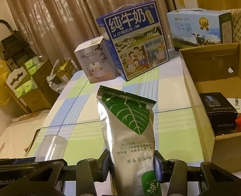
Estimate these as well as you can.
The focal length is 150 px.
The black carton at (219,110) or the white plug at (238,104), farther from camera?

It would be the white plug.

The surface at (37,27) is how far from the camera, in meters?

About 1.59 m.

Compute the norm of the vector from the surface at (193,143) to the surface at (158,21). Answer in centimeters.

About 47 cm.

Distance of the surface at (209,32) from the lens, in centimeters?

It's about 48 cm away.

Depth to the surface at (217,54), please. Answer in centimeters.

39 cm from the camera.

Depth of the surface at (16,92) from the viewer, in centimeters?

About 118 cm from the camera.

